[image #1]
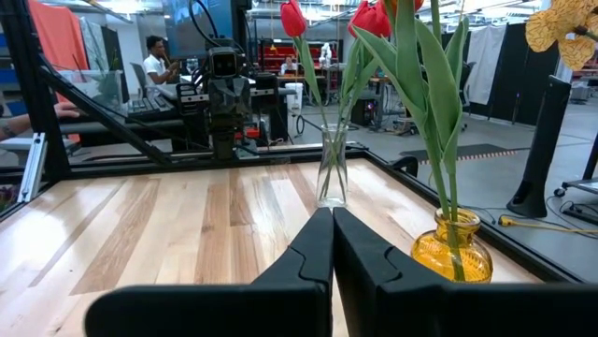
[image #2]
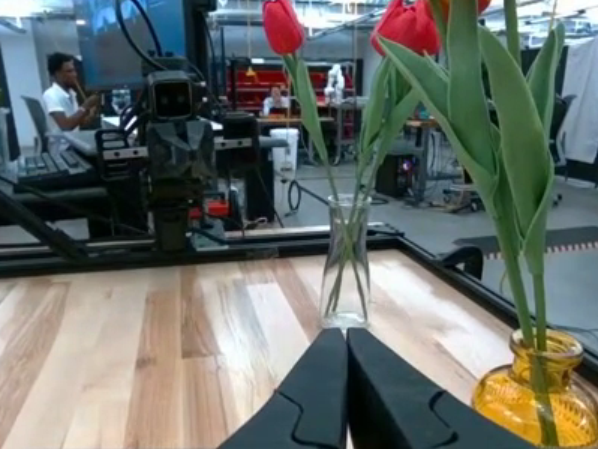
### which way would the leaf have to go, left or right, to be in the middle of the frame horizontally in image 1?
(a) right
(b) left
(b) left

